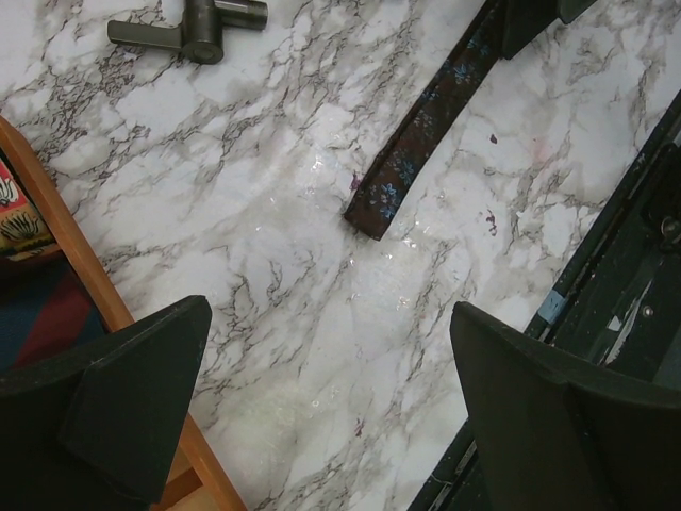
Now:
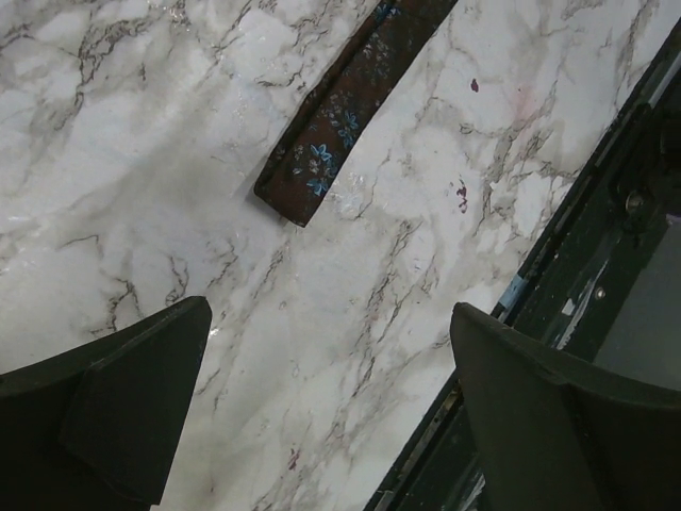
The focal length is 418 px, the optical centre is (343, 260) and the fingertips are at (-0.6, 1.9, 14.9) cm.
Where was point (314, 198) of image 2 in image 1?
[385, 220]
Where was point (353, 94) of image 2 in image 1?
[409, 150]
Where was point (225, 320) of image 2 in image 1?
[306, 309]
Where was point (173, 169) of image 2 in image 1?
[274, 204]
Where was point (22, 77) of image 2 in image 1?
[193, 153]
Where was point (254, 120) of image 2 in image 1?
[326, 172]
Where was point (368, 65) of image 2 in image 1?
[418, 130]
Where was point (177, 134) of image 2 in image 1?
[276, 182]
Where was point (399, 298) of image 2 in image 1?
[442, 302]
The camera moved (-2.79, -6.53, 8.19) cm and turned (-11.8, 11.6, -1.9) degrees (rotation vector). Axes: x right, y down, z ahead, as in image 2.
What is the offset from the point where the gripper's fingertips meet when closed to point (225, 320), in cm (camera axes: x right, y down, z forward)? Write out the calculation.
In image 1: (306, 309)
Lens distortion: small
With the camera's turn undone = (306, 309) rotated by (11.8, -11.6, 1.9) degrees = (218, 220)
Shift in y = 220 - 320 = -100 px
Pixels from centre = 220 - 260 = -40 px
Depth = (focal length * move down - pixels from centre * move ahead) / shift = (418 * (-6.53) - (-40) * 8.19) / (-100) = (-2729.54 - (-327.6)) / (-100) = -2401.94 / (-100) = 24.0 cm
Right of the camera = (x - centre x) * depth / focal length = (225 - 343) * 24.0 / 418 = -6.8 cm
Down from the camera = (y - centre y) * depth / focal length = (320 - 260) * 24.0 / 418 = 3.4 cm
From the fingertips = (right, down, depth) - fingertips = (-6.8, 3.4, 24.0) - (-0.6, 1.9, 14.9) = (-6.2, 1.5, 9.1) cm
Between the fingers? no
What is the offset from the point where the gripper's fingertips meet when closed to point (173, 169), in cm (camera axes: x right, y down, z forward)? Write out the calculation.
In image 1: (274, 204)
Lens distortion: small
With the camera's turn undone = (274, 204) rotated by (11.8, -11.6, 1.9) degrees = (180, 102)
Shift in y = 102 - 169 = -67 px
Pixels from centre = 102 - 260 = -158 px
Depth = (focal length * move down - pixels from centre * move ahead) / shift = (418 * (-6.53) - (-158) * 8.19) / (-67) = (-2729.54 - (-1294.02)) / (-67) = -1435.52 / (-67) = 21.4 cm
Right of the camera = (x - centre x) * depth / focal length = (173 - 343) * 21.4 / 418 = -8.7 cm
Down from the camera = (y - centre y) * depth / focal length = (169 - 260) * 21.4 / 418 = -4.7 cm
From the fingertips = (right, down, depth) - fingertips = (-8.7, -4.7, 21.4) - (-0.6, 1.9, 14.9) = (-8.1, -6.6, 6.5) cm
Between the fingers? no
